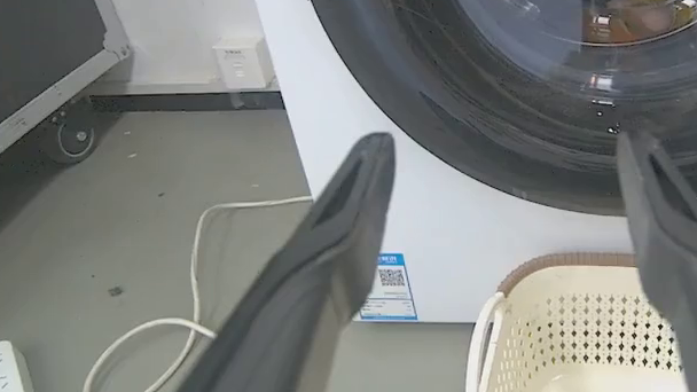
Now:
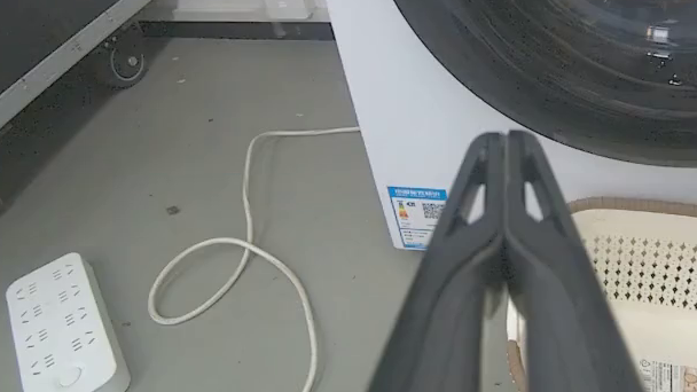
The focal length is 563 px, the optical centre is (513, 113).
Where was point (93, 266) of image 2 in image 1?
[25, 355]
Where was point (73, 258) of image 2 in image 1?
[4, 347]
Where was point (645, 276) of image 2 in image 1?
[615, 336]
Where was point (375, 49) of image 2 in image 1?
[324, 108]
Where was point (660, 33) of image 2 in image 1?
[604, 81]
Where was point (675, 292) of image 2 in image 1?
[646, 352]
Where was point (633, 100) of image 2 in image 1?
[586, 148]
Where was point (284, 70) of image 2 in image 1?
[240, 141]
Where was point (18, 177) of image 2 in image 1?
out of view
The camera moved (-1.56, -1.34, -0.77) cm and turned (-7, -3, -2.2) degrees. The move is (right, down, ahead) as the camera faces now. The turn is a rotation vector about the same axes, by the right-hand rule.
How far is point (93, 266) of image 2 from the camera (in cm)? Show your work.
In image 1: (25, 355)
Lens distortion: too large to triangulate
Estimated depth ≈ 75.7 cm
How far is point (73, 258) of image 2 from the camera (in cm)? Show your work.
In image 1: (4, 347)
Lens distortion: too large to triangulate
Estimated depth ≈ 73.5 cm
